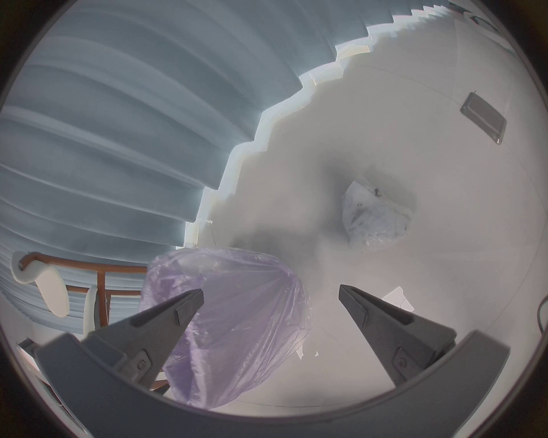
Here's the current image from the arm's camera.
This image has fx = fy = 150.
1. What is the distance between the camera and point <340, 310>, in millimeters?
234mm
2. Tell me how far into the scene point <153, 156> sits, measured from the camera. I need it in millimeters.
336mm
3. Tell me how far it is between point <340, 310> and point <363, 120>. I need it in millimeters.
394mm
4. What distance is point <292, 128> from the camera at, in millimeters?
401mm
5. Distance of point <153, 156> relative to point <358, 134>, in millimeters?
531mm
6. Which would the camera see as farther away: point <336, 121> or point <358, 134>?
point <336, 121>
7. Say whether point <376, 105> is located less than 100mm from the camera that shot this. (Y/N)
N
